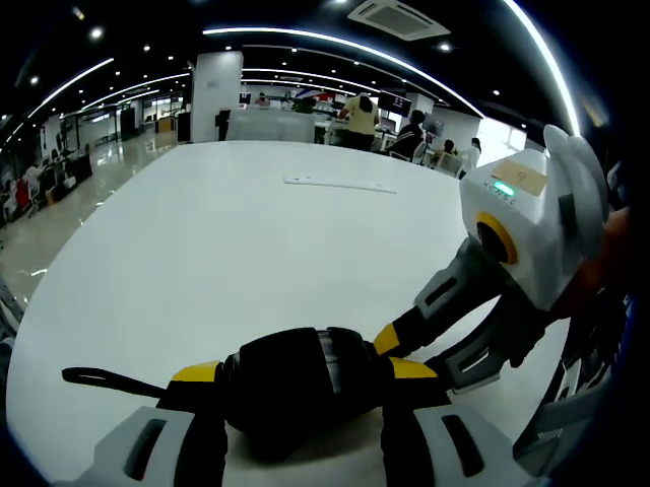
The range from the camera to the tape measure at <305, 391> is 7.1 cm.
The distance from the camera to the spot at <268, 128> is 96.6 cm.
The direct distance between the tape measure at <305, 391> and the spot at <365, 161> works out to 78.9 cm.
In this image, the depth of the spot at <187, 111> is roughly 352.3 cm.
Between the spot at <268, 128> and the spot at <148, 260>, the distance is 101.3 cm.
A string stretched from the spot at <203, 156> to the spot at <274, 252> would measure 54.7 cm.
